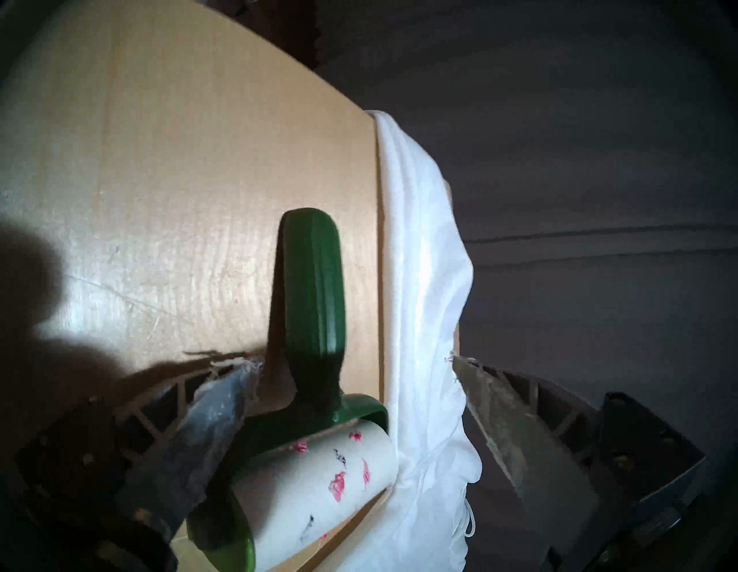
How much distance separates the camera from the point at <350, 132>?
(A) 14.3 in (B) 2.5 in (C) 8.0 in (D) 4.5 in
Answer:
C
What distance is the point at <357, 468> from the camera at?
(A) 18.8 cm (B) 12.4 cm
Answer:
B
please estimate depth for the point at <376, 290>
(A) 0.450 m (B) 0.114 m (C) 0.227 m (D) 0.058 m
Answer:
C
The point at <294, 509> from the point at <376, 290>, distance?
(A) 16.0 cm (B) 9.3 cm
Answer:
A
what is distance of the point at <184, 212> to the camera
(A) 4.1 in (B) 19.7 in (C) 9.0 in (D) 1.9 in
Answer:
A
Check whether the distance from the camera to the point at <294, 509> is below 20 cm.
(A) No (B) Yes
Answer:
B
